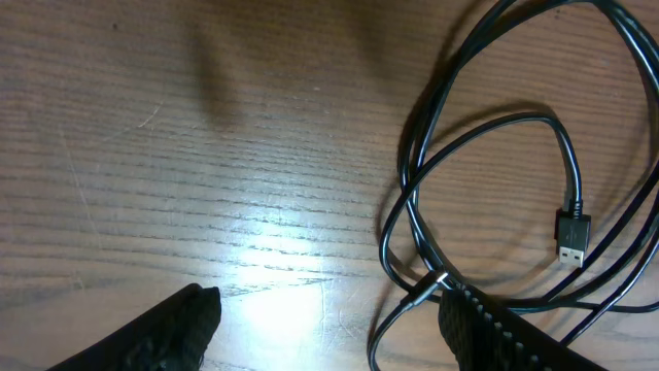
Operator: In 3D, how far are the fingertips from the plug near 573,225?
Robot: 0.171 meters
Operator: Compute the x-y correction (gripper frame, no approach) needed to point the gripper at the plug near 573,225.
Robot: right: 0.140 meters / down: 0.032 meters
